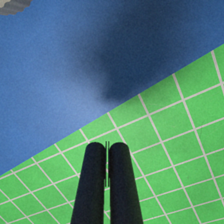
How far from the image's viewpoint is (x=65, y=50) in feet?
0.477

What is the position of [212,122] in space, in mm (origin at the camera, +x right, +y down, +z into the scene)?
(92, 10, 169)

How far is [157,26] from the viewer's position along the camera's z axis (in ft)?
0.447

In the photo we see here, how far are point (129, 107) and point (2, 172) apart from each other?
160mm

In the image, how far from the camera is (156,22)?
13.5 cm

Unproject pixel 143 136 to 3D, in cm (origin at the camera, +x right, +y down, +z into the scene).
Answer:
(3.1, 2.4, 17.8)

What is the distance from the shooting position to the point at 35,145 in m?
0.184

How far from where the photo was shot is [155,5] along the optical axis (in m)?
0.131

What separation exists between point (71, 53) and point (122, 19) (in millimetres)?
48

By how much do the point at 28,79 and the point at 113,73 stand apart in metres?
0.075

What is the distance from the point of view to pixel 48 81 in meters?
0.157

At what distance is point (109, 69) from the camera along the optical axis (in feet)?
0.493

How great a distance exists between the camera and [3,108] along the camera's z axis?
168 millimetres

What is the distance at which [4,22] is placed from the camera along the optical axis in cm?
13.9

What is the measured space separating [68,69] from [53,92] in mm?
25

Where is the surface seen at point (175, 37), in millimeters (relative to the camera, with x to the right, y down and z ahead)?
(48, -57, 139)
